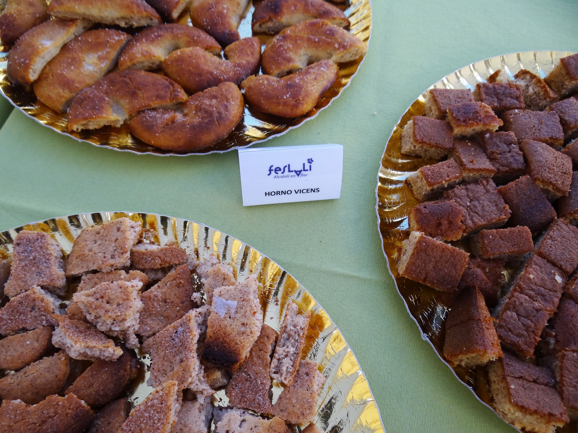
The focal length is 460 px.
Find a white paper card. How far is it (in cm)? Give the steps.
Pixel: (291, 173)
Edge pixels: (241, 178), (342, 168)
Apparent size = sqrt((342 - 241)**2 + (178 - 168)**2) = 101 px
Actual size ~ 8.5 cm
Depth = focal length * actual size / apparent size = 460 * 8.5 / 101 = 38.7 cm
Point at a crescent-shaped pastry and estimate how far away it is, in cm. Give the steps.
Pixel: (121, 99)
Edge pixels: (68, 113), (179, 85)
Apparent size = sqrt((179 - 68)**2 + (113 - 85)**2) = 114 px
Actual size ~ 10.0 cm
Depth = focal length * actual size / apparent size = 460 * 10.0 / 114 = 40.4 cm
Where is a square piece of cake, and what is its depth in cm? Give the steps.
Pixel: (103, 247)
Edge pixels: (65, 268), (141, 226)
Apparent size = sqrt((141 - 65)**2 + (268 - 226)**2) = 87 px
Actual size ~ 6.6 cm
Depth = focal length * actual size / apparent size = 460 * 6.6 / 87 = 34.9 cm
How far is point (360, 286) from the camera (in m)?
0.38
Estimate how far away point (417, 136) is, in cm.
39.5
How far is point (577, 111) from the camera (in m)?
0.41
